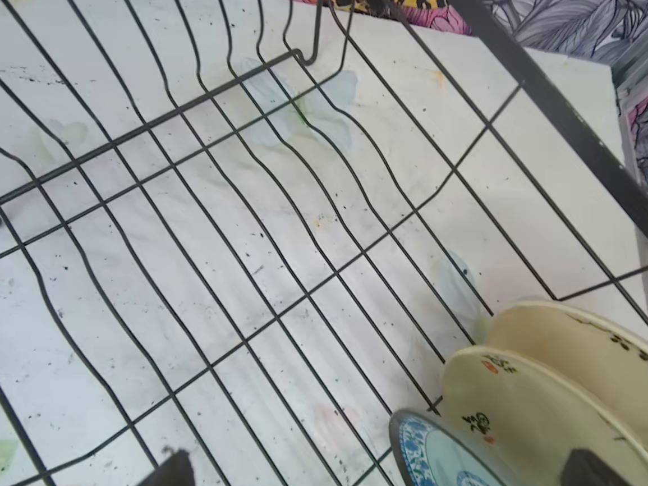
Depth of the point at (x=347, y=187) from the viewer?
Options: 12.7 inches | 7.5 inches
12.7 inches
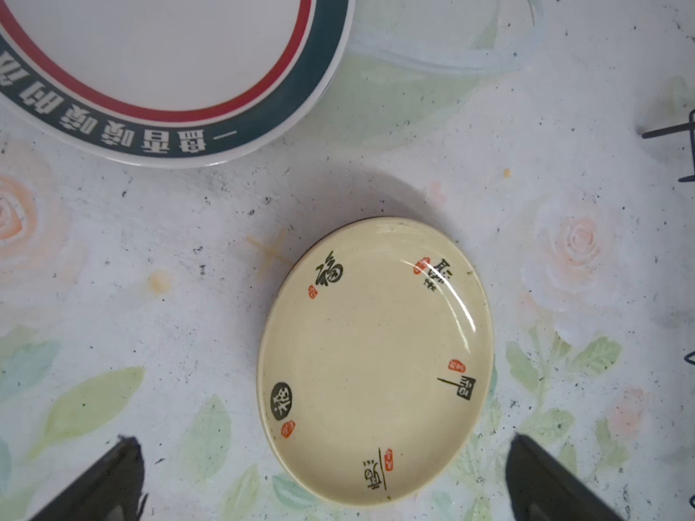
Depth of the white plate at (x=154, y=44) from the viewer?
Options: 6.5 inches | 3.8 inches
6.5 inches
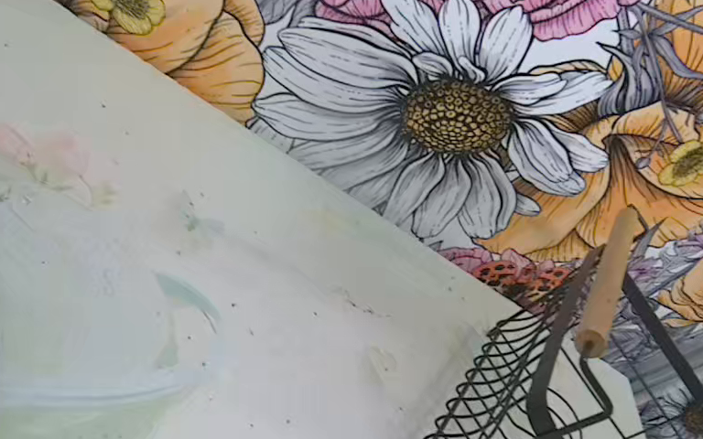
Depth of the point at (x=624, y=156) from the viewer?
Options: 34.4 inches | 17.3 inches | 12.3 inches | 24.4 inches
24.4 inches
